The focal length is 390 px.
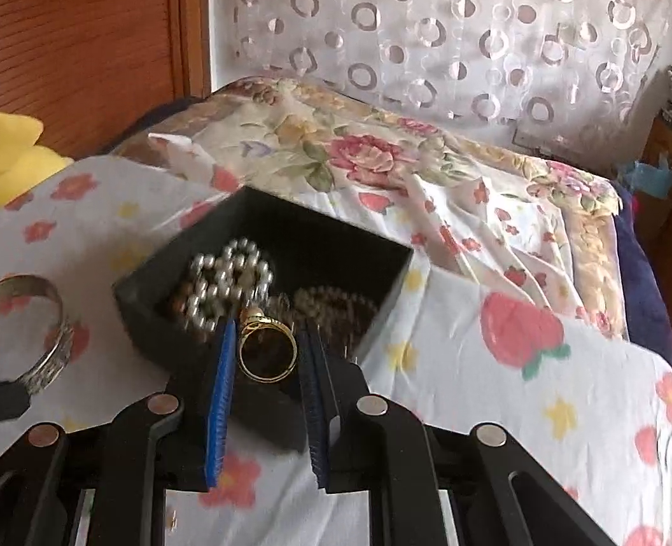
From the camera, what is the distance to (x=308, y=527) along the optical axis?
16.5cm

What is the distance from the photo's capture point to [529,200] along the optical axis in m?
0.958

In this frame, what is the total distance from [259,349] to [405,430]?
66mm

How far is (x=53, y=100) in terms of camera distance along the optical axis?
2.244 feet

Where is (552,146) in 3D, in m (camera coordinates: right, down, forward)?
(1.116, -0.585, 1.681)

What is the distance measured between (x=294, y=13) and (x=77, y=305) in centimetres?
197.3

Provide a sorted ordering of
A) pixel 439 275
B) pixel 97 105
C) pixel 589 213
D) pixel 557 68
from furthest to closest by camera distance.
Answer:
1. pixel 557 68
2. pixel 589 213
3. pixel 97 105
4. pixel 439 275

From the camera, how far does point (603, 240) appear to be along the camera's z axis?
848 millimetres

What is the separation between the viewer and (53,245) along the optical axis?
0.893 feet

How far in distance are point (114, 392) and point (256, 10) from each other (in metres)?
2.118

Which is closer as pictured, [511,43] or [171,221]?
[171,221]

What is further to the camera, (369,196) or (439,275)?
(369,196)

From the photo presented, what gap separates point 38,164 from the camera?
514mm

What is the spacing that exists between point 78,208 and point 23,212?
0.068 meters

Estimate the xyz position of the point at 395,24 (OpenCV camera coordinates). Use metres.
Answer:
(0.333, -1.161, 1.589)

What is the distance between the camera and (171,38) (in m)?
0.989

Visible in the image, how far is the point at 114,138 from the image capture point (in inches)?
36.98
